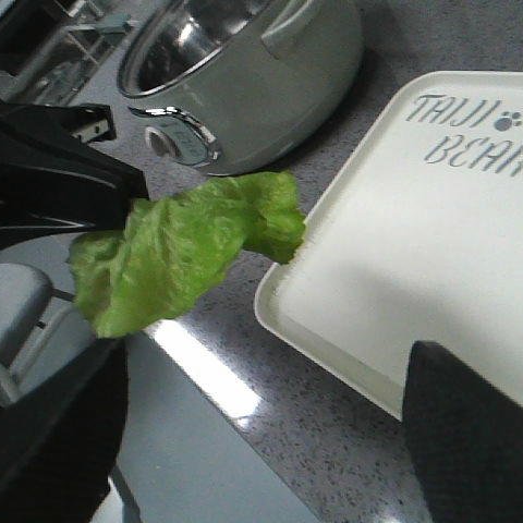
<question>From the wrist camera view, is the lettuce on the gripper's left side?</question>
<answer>yes</answer>
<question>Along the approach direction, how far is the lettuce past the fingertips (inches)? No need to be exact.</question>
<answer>3 in</answer>
